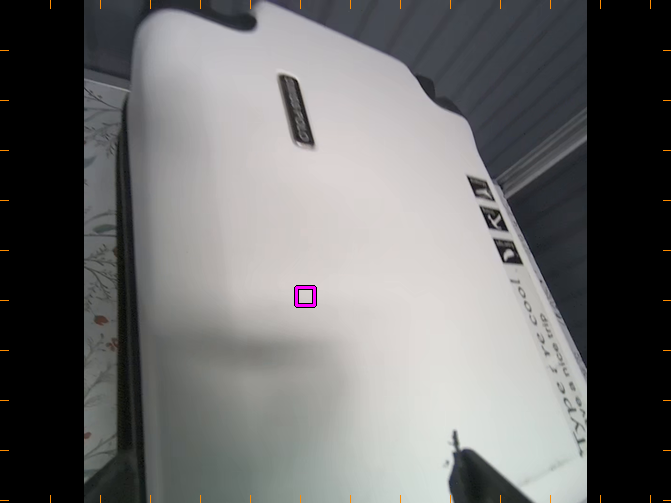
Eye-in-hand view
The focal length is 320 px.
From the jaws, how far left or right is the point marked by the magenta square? 7 millimetres right.
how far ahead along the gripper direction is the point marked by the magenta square 72 millimetres.
